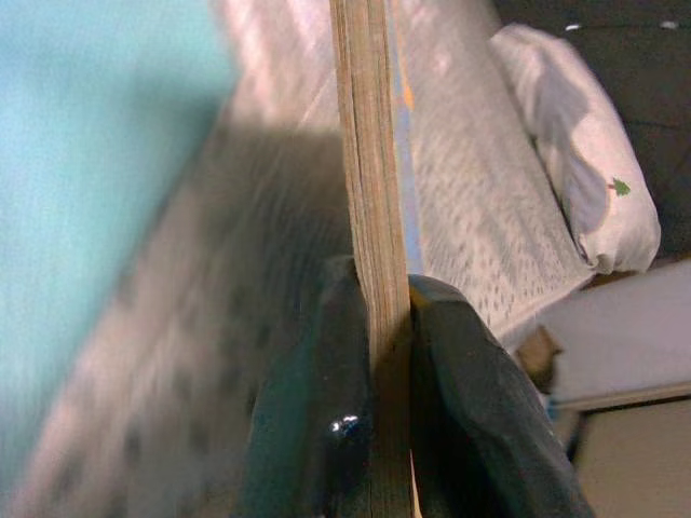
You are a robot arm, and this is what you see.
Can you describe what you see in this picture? Dark gripper fingers hold a thin, tan, layered-looking object above a light patterned fabric surface, with a teal area on the left and a pale pillow at the upper right.
Camera distance of the white pillow @ 578,162? A rough figure will do. Close to 0.73 m.
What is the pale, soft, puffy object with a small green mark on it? It looks like a pillow.
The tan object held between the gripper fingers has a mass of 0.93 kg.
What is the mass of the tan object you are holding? 0.93 kg
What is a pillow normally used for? A pillow is normally used to support the head while resting or sleeping.
How much greater is the camera distance to the spot at pixel 587,174 than to the point @ 375,194? A rough figure will do. The spot at pixel 587,174 sits 0.65 m further back.
How far is the white pillow @ 578,162 located from the point @ 375,194? A rough figure will do. They're about 0.77 m apart.
